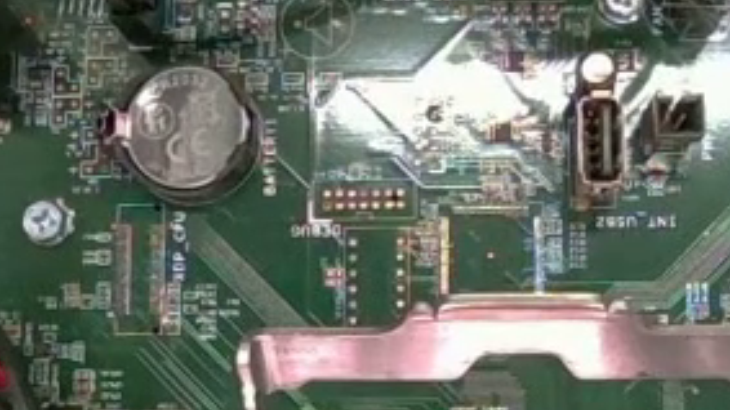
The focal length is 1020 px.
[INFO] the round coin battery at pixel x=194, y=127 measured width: 0.02 meters
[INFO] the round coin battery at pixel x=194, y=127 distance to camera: 0.16 meters
